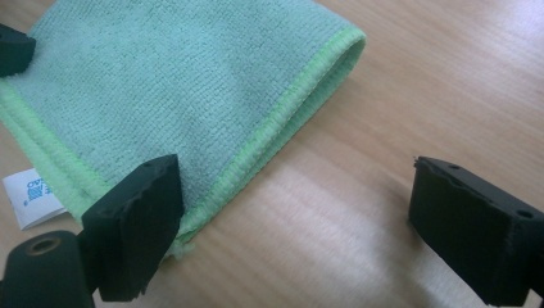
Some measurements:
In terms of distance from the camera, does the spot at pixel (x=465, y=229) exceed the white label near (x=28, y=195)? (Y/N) N
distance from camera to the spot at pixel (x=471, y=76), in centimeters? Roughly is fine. 13
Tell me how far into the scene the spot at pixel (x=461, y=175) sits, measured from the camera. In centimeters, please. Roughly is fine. 7
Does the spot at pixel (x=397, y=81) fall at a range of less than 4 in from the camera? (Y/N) N
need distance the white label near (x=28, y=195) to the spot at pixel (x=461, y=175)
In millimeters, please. 139
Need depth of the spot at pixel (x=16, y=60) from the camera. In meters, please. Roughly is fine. 0.11
